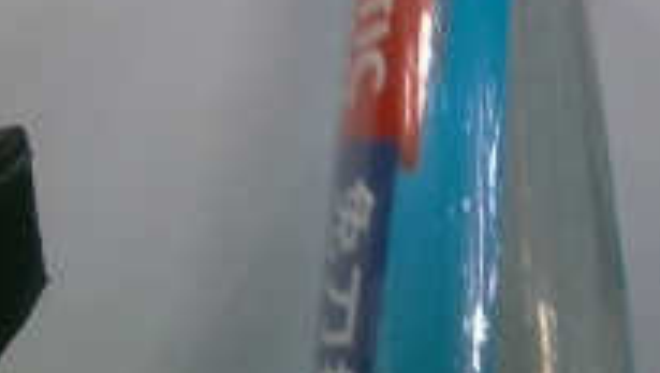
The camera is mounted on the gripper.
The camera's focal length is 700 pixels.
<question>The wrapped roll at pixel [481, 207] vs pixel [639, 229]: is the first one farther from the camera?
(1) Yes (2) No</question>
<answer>2</answer>
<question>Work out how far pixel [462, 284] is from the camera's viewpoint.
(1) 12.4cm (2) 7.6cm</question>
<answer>1</answer>
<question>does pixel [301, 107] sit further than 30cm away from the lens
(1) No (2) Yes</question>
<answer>1</answer>
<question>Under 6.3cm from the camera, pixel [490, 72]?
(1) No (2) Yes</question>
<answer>1</answer>
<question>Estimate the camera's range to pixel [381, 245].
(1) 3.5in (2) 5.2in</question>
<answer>2</answer>
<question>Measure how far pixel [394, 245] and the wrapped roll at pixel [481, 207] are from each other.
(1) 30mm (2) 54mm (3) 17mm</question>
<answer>3</answer>
